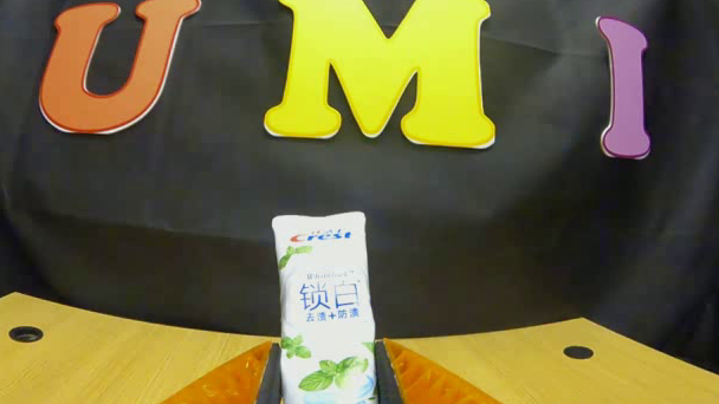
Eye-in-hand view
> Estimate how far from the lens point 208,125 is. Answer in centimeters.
approximately 50.6 cm
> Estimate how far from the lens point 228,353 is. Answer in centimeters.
approximately 45.3 cm
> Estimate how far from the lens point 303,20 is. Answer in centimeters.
approximately 51.6 cm
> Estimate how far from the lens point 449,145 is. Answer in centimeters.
approximately 53.6 cm
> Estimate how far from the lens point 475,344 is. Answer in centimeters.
approximately 54.8 cm
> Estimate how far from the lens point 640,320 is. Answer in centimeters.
approximately 57.0 cm
